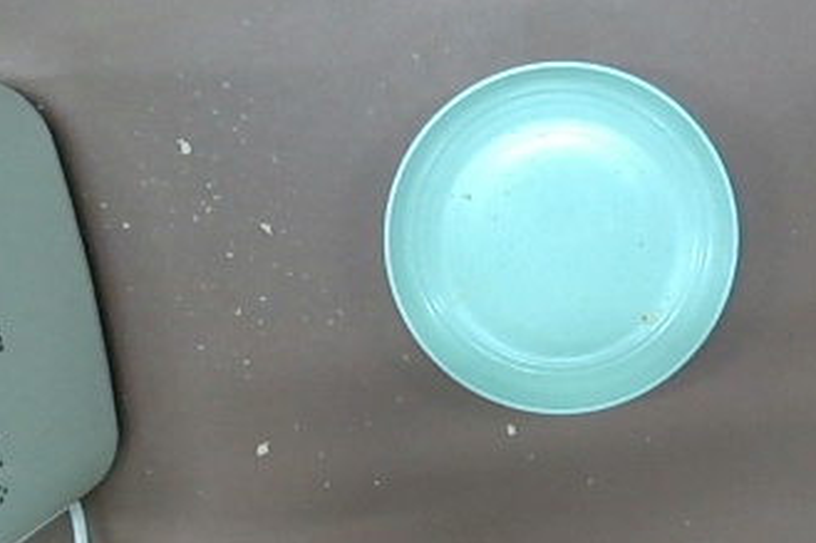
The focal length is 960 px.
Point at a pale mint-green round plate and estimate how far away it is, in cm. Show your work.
Location: (561, 236)
Opposite edges: (435, 363), (686, 113)
Apparent span = sqrt((686 - 435)^2 + (363 - 113)^2) = 354 px
True span ≈ 20.0 cm
Depth = focal length * true span / apparent span = 960 * 20.0 / 354 = 54.2 cm
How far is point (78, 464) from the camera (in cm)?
52.2
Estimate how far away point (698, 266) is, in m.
0.551
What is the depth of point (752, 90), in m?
0.549
